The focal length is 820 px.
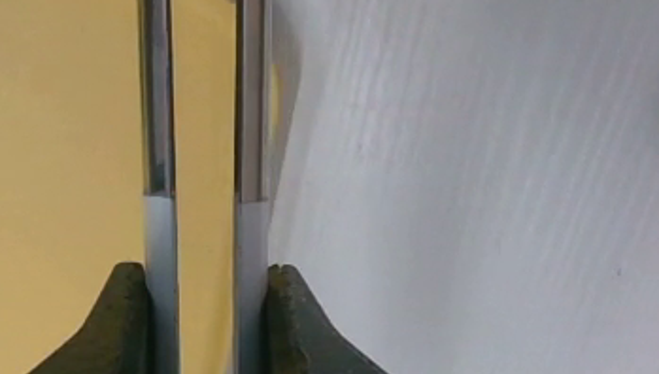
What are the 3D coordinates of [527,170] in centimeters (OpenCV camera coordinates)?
(5.8, -0.5, 25.4)

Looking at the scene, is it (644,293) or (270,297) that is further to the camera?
(644,293)

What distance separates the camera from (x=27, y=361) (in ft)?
0.871

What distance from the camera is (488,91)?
0.796ft

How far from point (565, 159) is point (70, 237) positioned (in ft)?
0.499

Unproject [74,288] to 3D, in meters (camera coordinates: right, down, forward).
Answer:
(-0.082, 0.033, 0.255)

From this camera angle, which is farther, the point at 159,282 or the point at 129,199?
the point at 129,199

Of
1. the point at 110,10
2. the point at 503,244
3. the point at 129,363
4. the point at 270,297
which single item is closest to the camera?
the point at 129,363

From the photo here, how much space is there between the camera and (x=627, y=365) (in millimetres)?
288

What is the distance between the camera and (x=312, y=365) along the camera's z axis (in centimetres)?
9.5

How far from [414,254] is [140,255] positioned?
8.6cm

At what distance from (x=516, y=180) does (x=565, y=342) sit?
0.064 meters

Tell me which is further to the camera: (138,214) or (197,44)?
(138,214)

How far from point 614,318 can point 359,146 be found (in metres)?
0.105

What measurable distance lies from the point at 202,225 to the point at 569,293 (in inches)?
4.72

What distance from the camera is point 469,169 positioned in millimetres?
252

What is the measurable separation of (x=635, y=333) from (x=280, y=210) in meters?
0.126

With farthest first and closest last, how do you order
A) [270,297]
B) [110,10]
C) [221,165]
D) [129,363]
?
[221,165], [110,10], [270,297], [129,363]

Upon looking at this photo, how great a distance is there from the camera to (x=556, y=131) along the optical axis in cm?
25.0

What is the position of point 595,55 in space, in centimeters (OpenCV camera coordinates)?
(7.4, -3.7, 24.1)

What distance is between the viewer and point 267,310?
0.118 meters

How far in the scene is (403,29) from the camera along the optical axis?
23.2 cm

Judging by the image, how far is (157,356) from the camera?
3.84 inches
